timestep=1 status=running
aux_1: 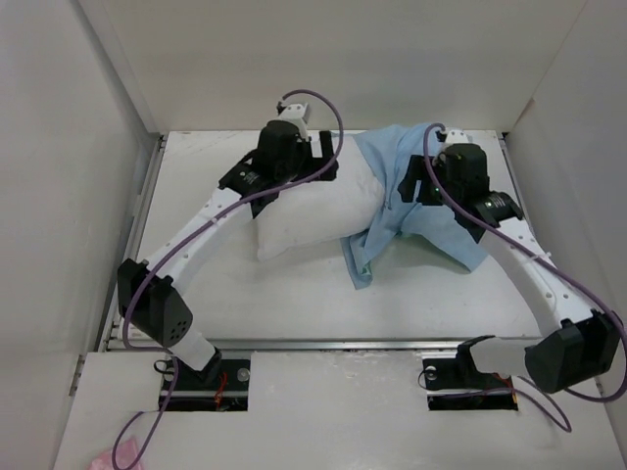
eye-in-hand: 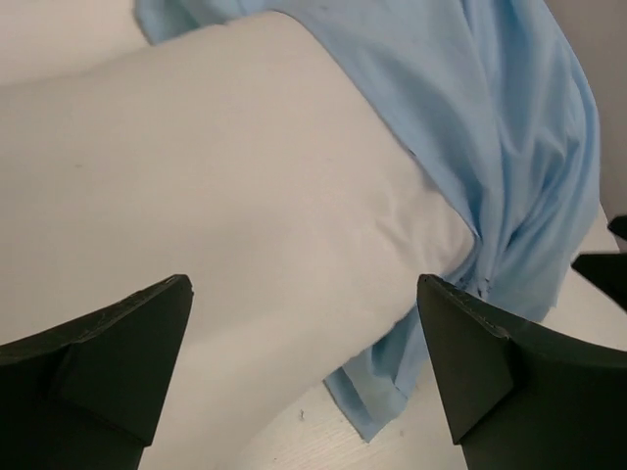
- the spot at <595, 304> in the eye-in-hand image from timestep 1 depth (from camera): 554 mm
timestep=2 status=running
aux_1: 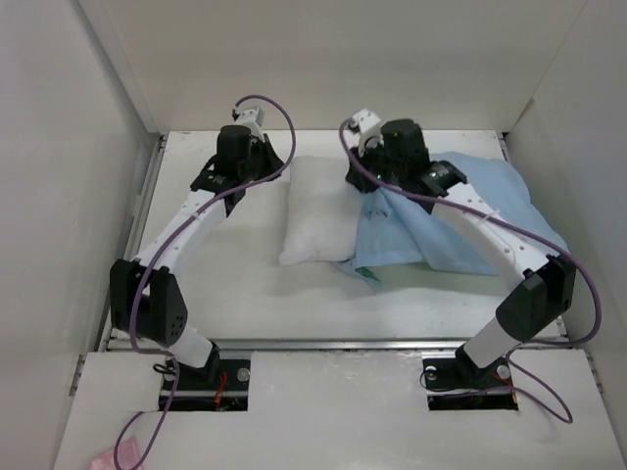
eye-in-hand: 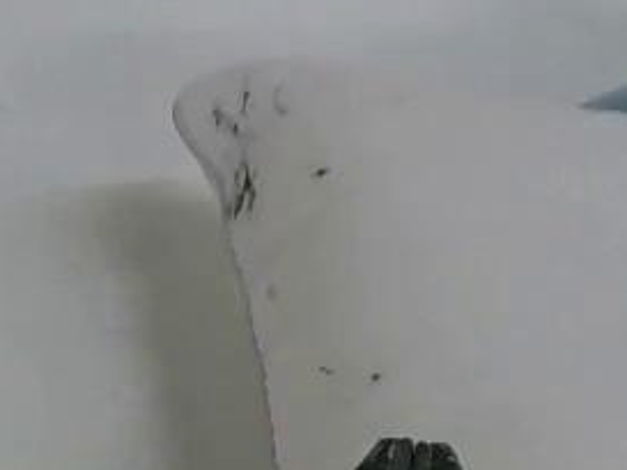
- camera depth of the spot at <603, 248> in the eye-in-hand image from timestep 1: 566 mm
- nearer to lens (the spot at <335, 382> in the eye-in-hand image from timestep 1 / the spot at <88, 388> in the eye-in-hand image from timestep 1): The spot at <88, 388> in the eye-in-hand image from timestep 1
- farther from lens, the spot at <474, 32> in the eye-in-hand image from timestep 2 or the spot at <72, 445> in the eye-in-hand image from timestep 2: The spot at <474, 32> in the eye-in-hand image from timestep 2
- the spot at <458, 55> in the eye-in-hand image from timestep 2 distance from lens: 447 mm
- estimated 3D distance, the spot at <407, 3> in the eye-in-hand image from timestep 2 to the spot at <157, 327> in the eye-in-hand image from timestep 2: 200 mm
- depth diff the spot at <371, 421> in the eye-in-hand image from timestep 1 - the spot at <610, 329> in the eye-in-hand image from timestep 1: -143 mm
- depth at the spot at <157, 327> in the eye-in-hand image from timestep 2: 366 mm
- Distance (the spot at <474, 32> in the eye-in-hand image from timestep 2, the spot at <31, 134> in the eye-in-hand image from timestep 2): 213 mm
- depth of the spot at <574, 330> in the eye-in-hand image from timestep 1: 529 mm
